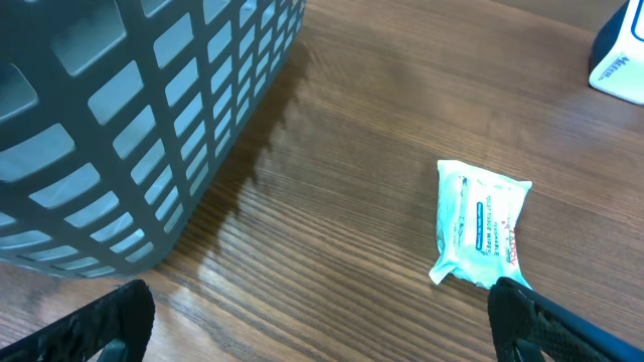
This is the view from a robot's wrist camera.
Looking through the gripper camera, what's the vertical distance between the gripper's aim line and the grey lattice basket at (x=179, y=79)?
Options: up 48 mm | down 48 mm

up 48 mm

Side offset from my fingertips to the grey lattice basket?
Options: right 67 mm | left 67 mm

left 67 mm

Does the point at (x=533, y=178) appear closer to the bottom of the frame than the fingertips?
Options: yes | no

no

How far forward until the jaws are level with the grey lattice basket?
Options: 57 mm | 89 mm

89 mm

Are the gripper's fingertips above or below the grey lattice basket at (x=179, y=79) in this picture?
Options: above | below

below

